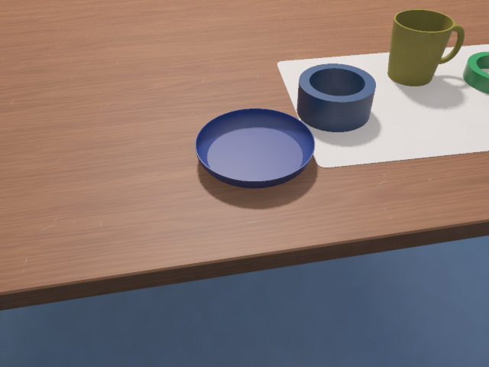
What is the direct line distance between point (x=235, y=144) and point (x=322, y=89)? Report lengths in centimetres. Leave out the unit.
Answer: 17.2
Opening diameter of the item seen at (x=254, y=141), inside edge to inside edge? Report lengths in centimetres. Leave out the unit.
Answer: 14.7
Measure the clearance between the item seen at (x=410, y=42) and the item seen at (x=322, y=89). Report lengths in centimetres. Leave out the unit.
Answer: 7.8
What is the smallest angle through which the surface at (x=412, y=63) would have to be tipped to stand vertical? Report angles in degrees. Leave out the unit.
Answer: 6
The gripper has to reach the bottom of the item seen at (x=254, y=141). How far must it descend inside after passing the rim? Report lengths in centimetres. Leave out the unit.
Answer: 2.2
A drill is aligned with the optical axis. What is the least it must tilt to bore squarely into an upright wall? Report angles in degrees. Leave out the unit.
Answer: 43
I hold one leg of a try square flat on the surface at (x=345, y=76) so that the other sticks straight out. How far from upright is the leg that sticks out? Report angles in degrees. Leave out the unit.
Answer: 90
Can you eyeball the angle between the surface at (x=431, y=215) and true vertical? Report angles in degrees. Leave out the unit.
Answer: 90
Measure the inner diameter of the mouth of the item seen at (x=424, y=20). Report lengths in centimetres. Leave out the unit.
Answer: 8.1
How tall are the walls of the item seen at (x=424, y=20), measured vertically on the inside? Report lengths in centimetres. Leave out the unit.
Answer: 8.8
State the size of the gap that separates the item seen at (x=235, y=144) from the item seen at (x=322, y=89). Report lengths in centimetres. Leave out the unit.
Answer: 2.7
